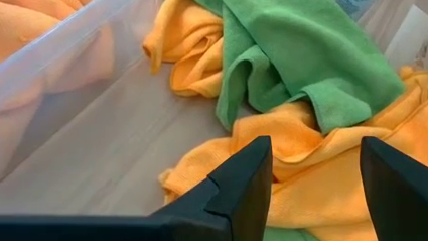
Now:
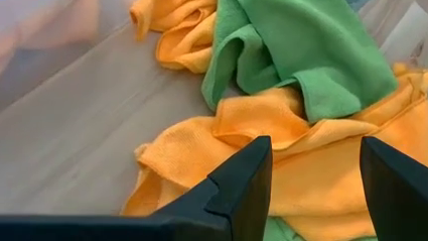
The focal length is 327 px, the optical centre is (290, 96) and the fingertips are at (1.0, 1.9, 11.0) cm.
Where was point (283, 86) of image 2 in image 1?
[293, 101]
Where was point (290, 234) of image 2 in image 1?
out of view
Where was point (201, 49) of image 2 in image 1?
[212, 74]
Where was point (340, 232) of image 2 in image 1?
[364, 238]
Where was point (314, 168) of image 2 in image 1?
[332, 178]
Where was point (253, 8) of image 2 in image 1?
[256, 30]
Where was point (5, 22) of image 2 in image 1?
[33, 71]
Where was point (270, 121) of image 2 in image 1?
[284, 136]
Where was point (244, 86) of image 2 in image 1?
[256, 105]
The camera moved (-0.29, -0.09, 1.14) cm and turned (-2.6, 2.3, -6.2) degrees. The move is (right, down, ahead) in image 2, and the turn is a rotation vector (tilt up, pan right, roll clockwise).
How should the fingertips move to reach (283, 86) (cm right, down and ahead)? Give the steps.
In image 1: (293, 101)
Lens distortion: small
Corrected for the turn = (293, 101) rotated by (2.6, -2.3, 6.2) degrees = (280, 86)
Shift in x = 280 - 283 = -3 px, too small to triangulate
Depth ≈ 35.1 cm
Right of the camera = (x - centre x) * depth / focal length = (283 - 290) * 35.1 / 327 = -0.8 cm
Down from the camera = (y - centre y) * depth / focal length = (86 - 96) * 35.1 / 327 = -1.1 cm
From the fingertips = (right, down, depth) - fingertips = (-0.8, -1.1, 35.1) - (1.0, 1.9, 11.0) = (-1.8, -3.0, 24.1) cm
Between the fingers? no
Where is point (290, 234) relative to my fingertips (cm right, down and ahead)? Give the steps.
In image 1: out of view, so can't triangulate
Depth ≈ 31.2 cm
Right of the camera = (x - centre x) * depth / focal length = (290 - 290) * 31.2 / 327 = 0.0 cm
Down from the camera = (y - centre y) * depth / focal length = (234 - 96) * 31.2 / 327 = 13.2 cm
From the fingertips = (right, down, depth) - fingertips = (0.0, 13.2, 31.2) - (1.0, 1.9, 11.0) = (-1.0, 11.3, 20.2) cm
Between the fingers? no
